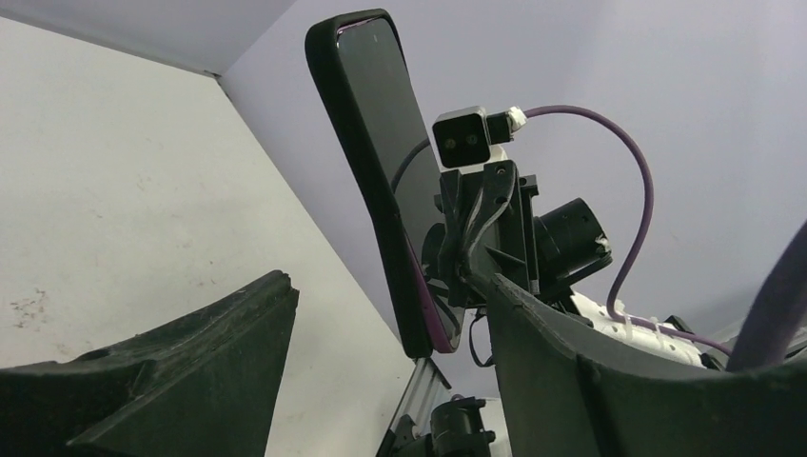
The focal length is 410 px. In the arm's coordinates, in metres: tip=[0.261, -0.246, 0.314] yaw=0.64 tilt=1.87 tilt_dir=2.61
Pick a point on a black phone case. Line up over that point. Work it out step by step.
Black phone case: at (326, 69)
Where the gripper would land: below the image
Error right in the image ≈ -0.068 m
Error up in the image ≈ 0.017 m
Image right, in the arm's axes = (cos(yaw), sin(yaw)) = (cos(0.64), sin(0.64)) = (0.802, 0.597)
Image up, in the arm's axes = (-sin(yaw), cos(yaw)) = (-0.597, 0.802)
Move = error right × image right + error up × image up = -0.068 × (0.802, 0.597) + 0.017 × (-0.597, 0.802) = (-0.065, -0.027) m
Goal = tip + move = (0.261, -0.246) + (-0.065, -0.027) = (0.196, -0.273) m
Distance to move = √((-0.065)² + (-0.027)²) = 0.070 m
Lined up already (within 0.02 m)? 0.070 ≥ 0.02, so no
